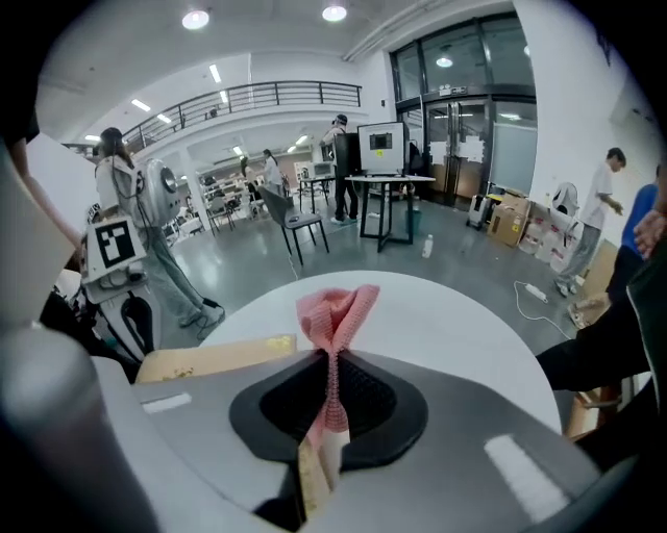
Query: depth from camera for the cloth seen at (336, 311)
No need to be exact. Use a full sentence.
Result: In camera coordinates, the cloth seen at (336, 311) has a depth of 4 in.
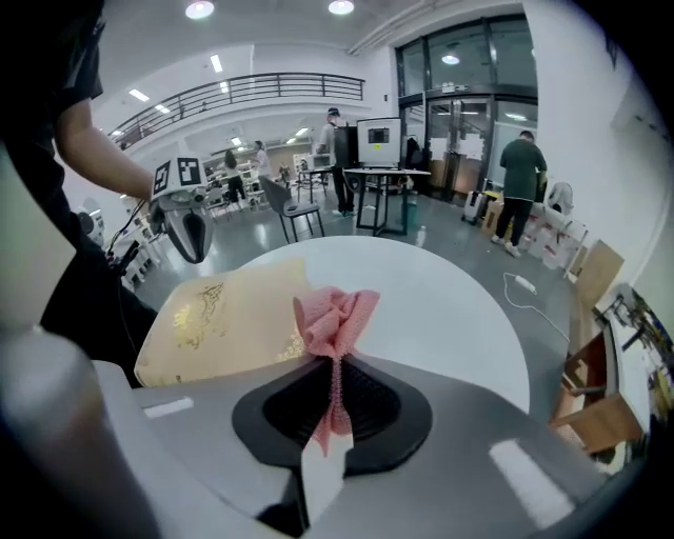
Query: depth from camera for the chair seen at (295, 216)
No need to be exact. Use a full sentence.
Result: In camera coordinates, the chair seen at (295, 216) has a depth of 59 in.
